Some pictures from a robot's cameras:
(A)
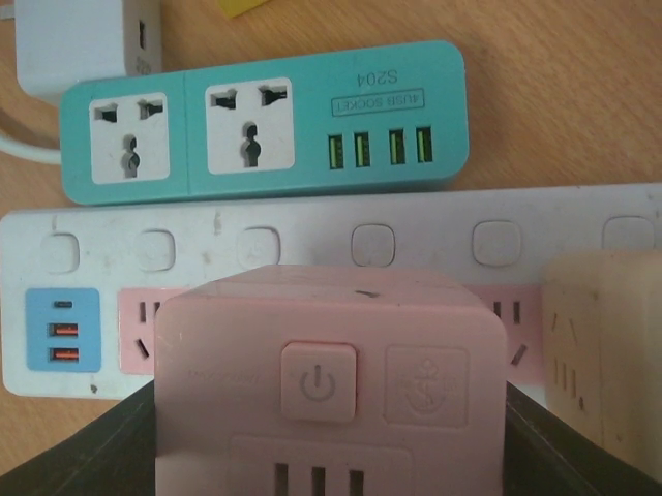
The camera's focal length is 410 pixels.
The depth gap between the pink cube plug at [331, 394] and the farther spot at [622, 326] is 2.0 centimetres.
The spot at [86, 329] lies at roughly 16.1 centimetres from the camera.
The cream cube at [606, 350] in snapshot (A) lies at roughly 9.0 centimetres from the camera.
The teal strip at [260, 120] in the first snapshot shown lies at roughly 15.0 centimetres from the camera.
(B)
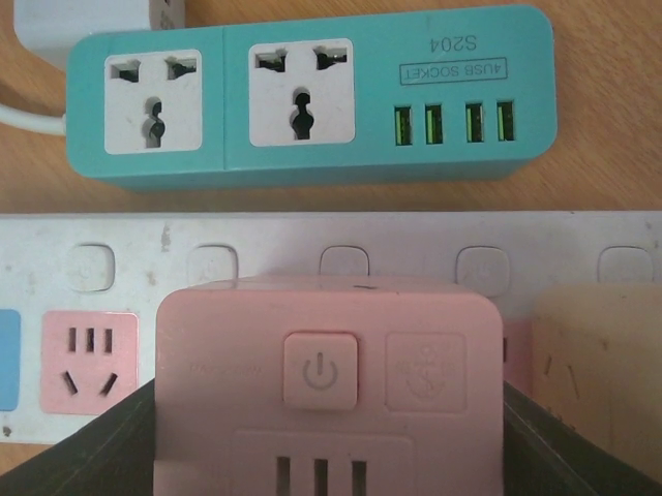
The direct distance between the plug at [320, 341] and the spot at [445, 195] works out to 10.3 centimetres.
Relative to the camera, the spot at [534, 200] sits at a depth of 15.0 centimetres.
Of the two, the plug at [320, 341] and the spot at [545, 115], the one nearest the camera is the plug at [320, 341].
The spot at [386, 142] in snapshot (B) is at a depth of 12.6 centimetres.
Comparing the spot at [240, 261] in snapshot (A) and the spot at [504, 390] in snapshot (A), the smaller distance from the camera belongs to the spot at [504, 390] in snapshot (A).
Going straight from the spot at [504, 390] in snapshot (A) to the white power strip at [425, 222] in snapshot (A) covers 8.5 centimetres.
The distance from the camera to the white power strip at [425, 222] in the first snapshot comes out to 14.2 centimetres.
